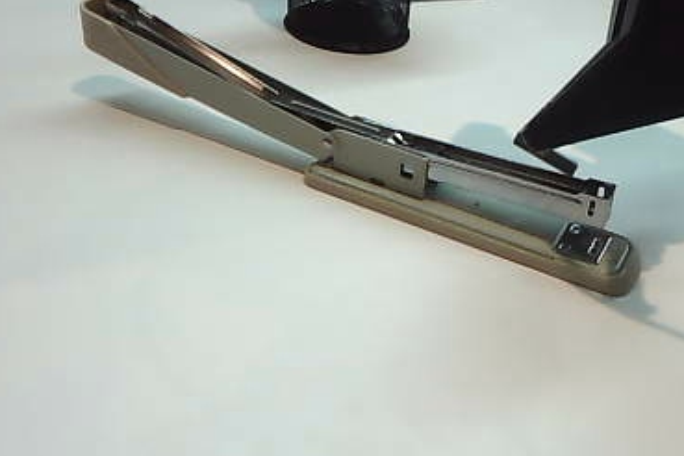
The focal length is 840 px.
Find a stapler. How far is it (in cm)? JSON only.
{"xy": [532, 215], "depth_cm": 39.1}
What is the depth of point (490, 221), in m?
0.383
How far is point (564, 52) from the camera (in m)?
0.586
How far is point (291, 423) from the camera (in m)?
0.278
